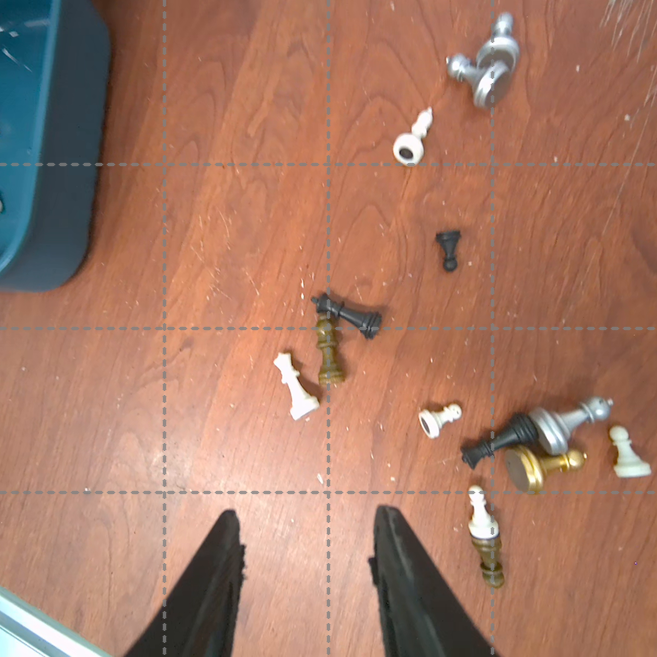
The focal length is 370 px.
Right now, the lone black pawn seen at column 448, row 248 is 19 cm from the gripper tips.
